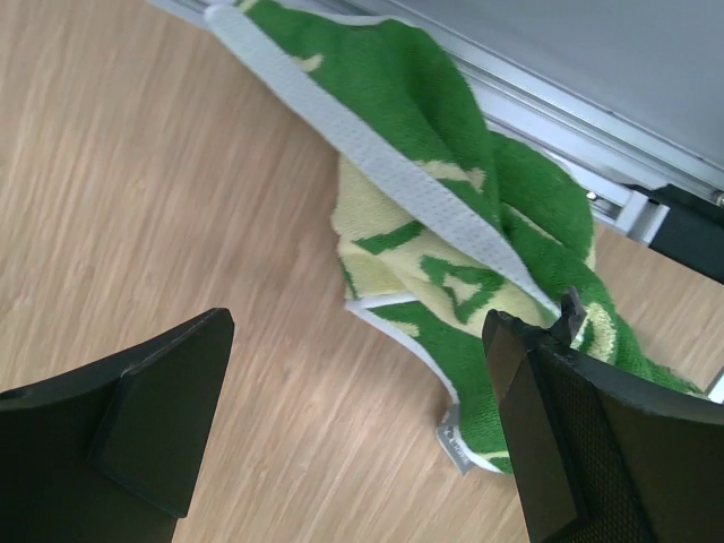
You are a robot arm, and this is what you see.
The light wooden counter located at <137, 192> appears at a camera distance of 23.5 cm.
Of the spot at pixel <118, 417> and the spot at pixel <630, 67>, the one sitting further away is the spot at pixel <630, 67>.
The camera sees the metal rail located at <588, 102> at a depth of 25.9 cm.
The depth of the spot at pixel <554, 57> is 24.7 cm.
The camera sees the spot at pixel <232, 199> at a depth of 23.5 cm.
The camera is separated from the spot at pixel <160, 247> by 24.1 cm.
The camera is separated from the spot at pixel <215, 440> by 26.7 cm.
